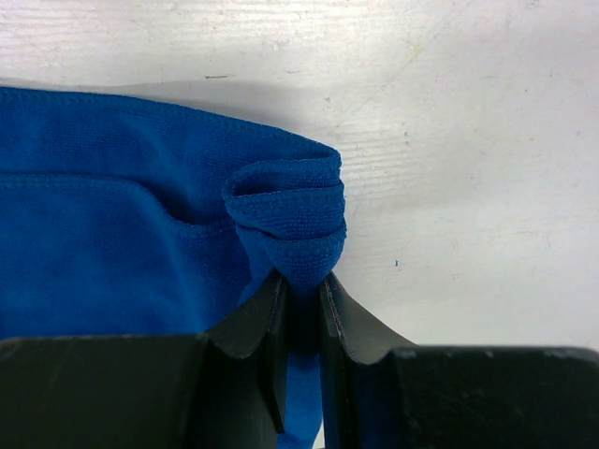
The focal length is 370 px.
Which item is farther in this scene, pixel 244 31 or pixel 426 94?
pixel 426 94

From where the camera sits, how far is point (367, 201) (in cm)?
20.1

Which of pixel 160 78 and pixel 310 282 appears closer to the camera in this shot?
pixel 310 282

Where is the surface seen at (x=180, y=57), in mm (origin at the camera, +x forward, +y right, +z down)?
(157, -55, -74)

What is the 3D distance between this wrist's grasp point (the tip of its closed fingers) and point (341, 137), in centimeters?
7.5

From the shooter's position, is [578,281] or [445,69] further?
[578,281]

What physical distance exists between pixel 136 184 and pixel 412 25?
0.473 feet

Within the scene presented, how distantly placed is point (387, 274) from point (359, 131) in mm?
89

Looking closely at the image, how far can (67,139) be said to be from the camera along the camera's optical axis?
15.8 centimetres

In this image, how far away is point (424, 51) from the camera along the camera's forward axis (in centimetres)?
17.1

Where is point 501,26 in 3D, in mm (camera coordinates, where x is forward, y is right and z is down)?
(171, 92, -96)

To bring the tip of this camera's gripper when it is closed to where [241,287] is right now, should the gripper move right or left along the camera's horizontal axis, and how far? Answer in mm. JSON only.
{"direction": "left", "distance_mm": 30}

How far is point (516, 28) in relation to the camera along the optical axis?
0.173m

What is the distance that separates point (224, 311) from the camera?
183mm

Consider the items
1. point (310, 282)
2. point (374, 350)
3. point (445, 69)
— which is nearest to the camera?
point (374, 350)

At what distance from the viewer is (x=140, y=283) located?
0.628 ft

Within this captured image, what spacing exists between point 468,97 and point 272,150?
0.350 ft

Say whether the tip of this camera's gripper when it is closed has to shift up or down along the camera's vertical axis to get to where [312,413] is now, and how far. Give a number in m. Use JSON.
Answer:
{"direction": "down", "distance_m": 0.063}

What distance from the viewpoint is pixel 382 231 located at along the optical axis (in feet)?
0.689

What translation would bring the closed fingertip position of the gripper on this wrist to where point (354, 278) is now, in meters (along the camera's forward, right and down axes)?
(0.072, 0.030, 0.011)

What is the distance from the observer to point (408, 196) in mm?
203

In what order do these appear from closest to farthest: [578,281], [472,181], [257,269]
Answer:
[257,269] < [472,181] < [578,281]

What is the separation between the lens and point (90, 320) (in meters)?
0.201

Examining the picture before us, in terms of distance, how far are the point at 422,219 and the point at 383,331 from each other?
0.457 ft

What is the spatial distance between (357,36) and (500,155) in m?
0.103

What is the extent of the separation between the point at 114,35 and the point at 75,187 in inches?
2.67

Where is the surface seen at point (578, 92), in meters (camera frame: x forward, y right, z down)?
(0.192, 0.143, -0.073)
